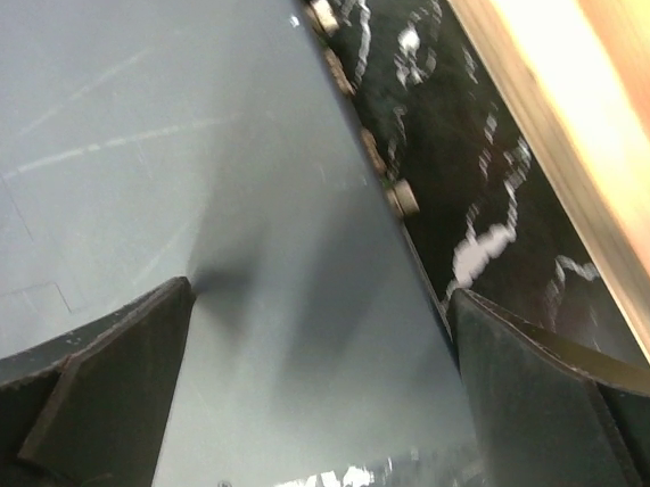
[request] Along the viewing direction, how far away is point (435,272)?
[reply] ~17.7 cm.
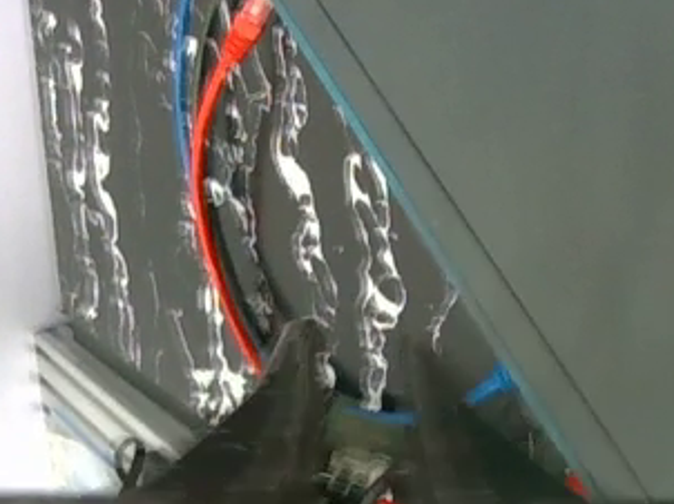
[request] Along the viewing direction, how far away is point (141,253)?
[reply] ~57.0 cm.
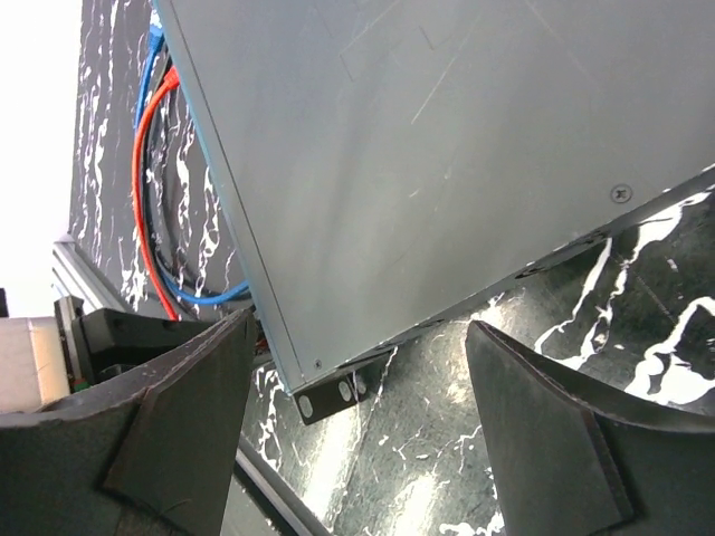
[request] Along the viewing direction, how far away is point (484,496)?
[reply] ~21.3 cm.
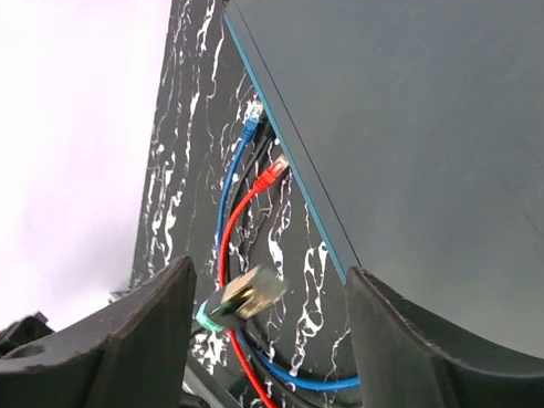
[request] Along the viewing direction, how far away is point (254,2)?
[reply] ~39.0 cm.
